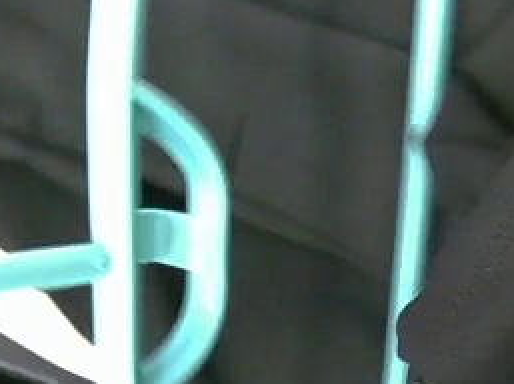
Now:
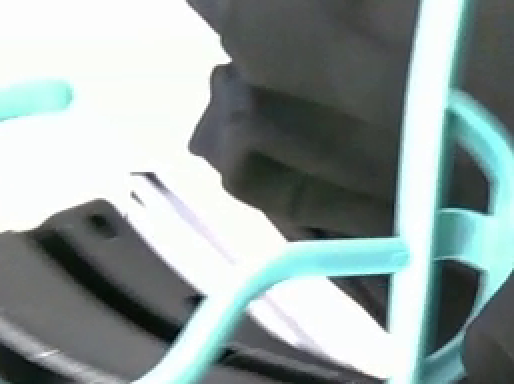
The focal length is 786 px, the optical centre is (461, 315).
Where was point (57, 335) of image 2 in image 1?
out of view
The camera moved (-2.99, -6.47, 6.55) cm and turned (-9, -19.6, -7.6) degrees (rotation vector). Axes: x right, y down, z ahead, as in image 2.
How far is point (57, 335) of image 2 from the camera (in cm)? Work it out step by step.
Same point in image 1: out of view, so can't triangulate
Depth ≈ 16.1 cm
